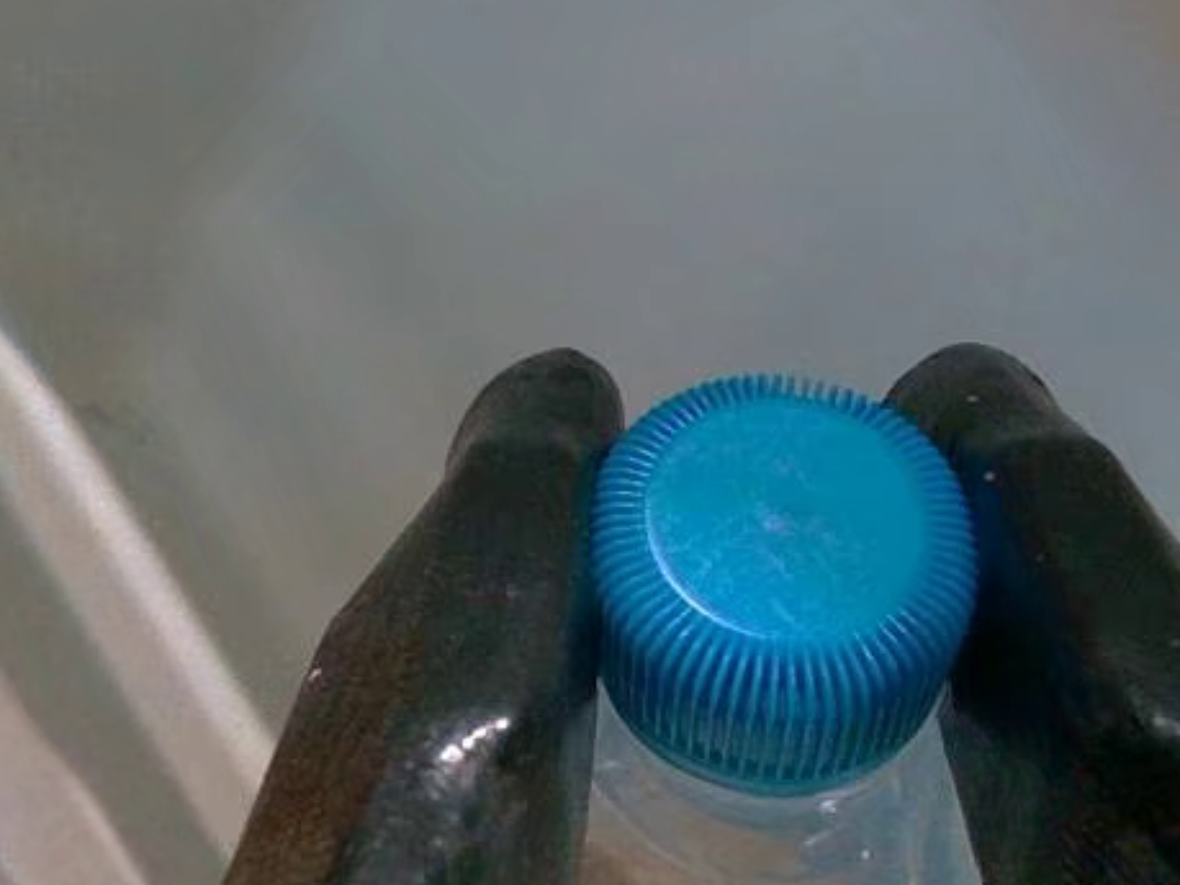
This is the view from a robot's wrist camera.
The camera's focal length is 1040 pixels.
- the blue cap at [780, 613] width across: 2.6 centimeters.
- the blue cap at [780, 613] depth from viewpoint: 6.9 centimeters.
